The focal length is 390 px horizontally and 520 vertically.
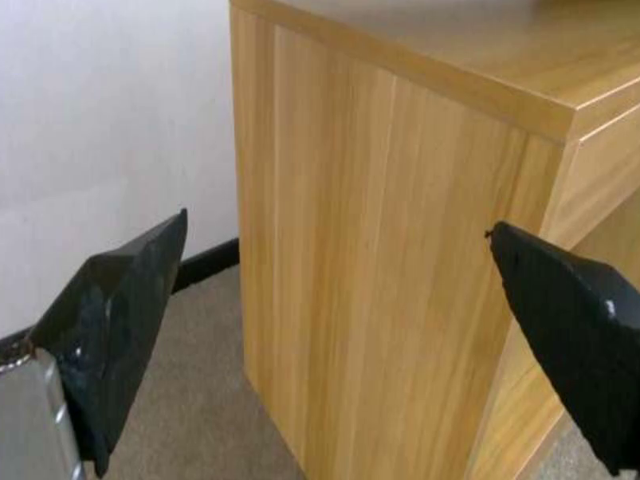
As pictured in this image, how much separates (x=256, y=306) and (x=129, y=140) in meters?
0.29

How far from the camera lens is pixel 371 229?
338 mm

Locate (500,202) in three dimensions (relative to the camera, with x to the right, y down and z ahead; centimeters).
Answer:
(10.9, -1.7, 23.8)

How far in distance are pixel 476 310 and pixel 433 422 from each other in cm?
10.3

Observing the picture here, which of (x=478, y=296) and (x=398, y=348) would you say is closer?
(x=478, y=296)

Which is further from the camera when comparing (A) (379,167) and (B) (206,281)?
(B) (206,281)

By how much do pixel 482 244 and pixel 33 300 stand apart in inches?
26.06

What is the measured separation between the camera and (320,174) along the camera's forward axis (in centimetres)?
37.9

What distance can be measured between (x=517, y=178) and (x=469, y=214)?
3.9 centimetres

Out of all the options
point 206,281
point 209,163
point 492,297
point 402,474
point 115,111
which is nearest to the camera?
point 492,297

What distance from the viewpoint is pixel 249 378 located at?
0.67 meters

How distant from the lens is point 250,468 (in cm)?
56.7

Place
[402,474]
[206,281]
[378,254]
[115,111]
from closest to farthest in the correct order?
[378,254], [402,474], [115,111], [206,281]

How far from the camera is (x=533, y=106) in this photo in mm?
202

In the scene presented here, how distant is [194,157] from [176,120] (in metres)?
0.07

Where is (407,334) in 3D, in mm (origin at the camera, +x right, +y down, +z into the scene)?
(75, 61, 335)

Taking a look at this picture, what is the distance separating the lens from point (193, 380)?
2.181 ft

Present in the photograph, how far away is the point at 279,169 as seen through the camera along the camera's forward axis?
438mm

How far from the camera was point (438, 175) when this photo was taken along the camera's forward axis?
0.885 feet

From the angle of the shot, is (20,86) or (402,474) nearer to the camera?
(402,474)

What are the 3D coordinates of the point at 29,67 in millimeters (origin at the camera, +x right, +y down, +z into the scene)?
(-385, -171, 497)

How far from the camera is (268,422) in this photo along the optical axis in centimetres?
62.1

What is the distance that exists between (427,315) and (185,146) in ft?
1.72
